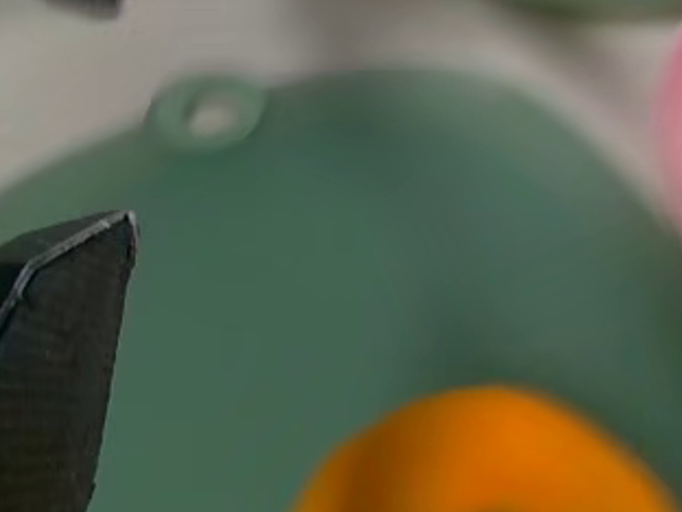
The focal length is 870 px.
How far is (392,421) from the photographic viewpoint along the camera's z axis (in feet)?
0.539

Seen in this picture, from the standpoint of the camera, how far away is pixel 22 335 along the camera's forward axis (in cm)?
7.0

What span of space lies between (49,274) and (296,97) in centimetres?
21.0

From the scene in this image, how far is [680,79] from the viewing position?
0.271 metres

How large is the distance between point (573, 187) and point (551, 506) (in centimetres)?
12.1

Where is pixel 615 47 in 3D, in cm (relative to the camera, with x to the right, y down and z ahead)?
(9.3, -7.1, 28.6)

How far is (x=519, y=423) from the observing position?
0.162 m

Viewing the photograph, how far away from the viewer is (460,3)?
303mm

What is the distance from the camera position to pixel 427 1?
11.96 inches

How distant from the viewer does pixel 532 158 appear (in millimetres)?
260

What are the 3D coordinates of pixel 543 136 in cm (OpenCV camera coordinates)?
(6.3, -3.7, 26.5)

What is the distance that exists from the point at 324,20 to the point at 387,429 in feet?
0.590

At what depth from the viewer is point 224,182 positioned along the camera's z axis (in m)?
0.259

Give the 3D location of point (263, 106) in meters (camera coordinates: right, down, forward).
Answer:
(-0.025, -0.049, 0.277)

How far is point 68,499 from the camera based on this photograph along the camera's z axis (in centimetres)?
8.1
